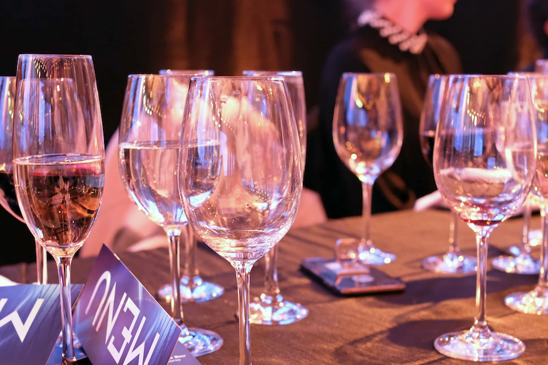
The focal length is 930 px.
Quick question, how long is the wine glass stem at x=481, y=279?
about 7.9 centimeters
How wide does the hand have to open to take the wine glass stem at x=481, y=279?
about 0.8 centimeters
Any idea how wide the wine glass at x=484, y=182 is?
about 7.2 centimeters
